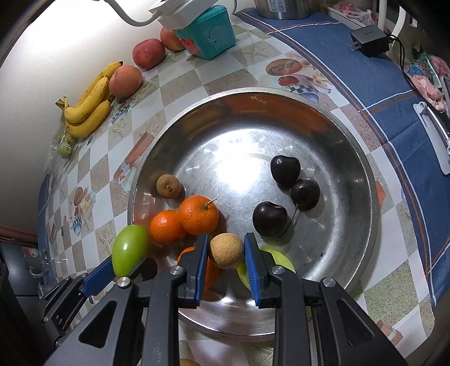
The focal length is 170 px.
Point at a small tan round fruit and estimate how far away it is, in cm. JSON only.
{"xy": [225, 247], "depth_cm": 10.7}
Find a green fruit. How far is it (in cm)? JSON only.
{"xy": [130, 247], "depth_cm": 12.0}
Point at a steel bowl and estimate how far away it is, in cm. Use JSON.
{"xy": [219, 146], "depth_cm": 17.9}
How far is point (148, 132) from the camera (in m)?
0.221
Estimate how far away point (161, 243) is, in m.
0.151
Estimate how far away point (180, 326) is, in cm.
15.2
